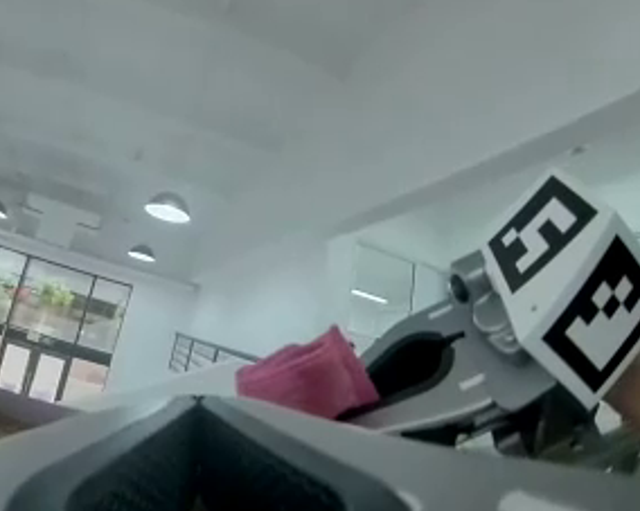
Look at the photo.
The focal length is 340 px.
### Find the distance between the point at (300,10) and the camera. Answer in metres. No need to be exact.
2.25 metres

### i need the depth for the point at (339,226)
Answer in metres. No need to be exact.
2.58 metres

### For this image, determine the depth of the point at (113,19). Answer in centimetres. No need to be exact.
213 centimetres

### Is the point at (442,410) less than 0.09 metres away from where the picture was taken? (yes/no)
no

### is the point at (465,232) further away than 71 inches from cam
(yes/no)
yes

